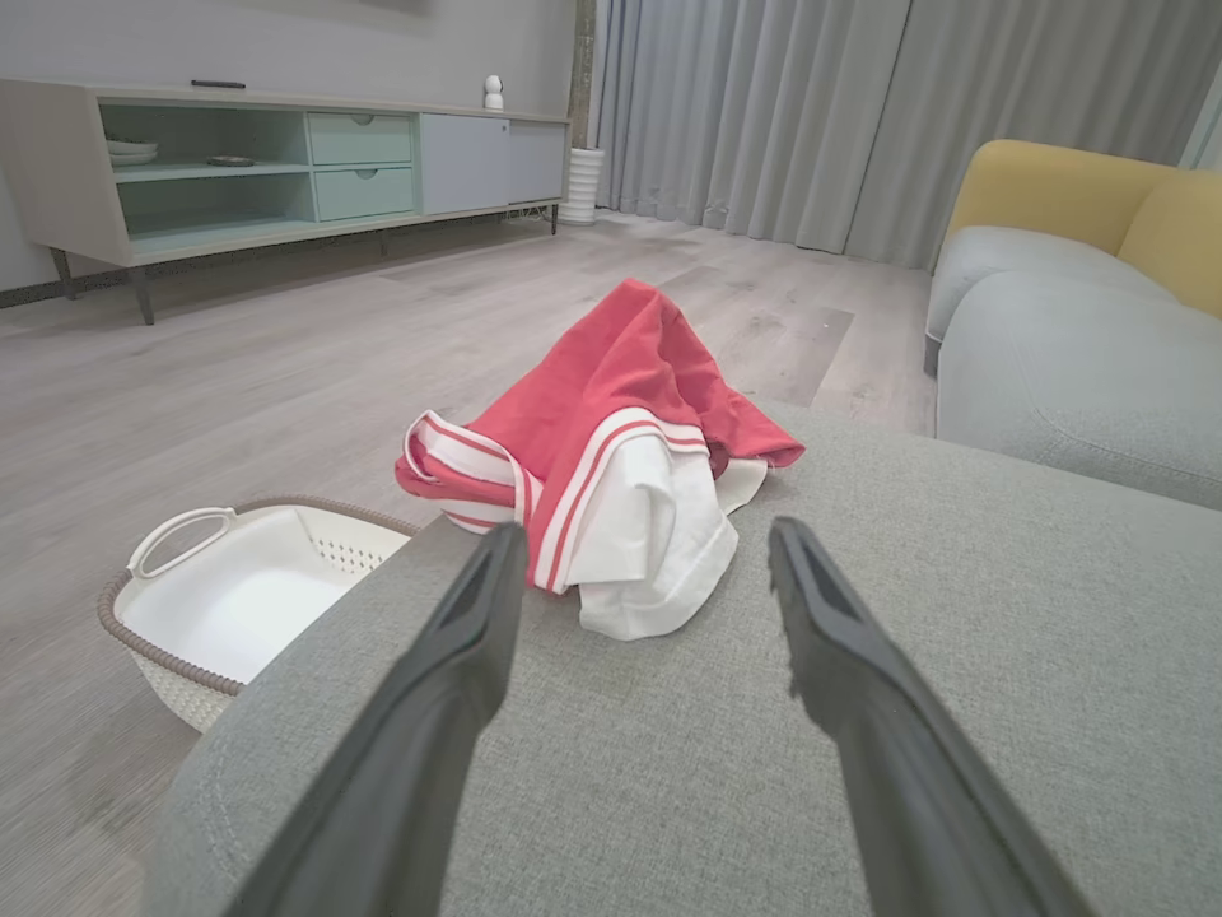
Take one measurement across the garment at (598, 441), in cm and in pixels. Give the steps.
Actual span ≈ 14.2 cm
Edge pixels: (520, 381), (735, 546)
Span in pixels = √((735 − 520)² + (546 − 381)²) = 271 px
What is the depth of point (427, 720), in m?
0.070
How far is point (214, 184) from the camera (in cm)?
169.8
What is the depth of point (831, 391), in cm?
163.7
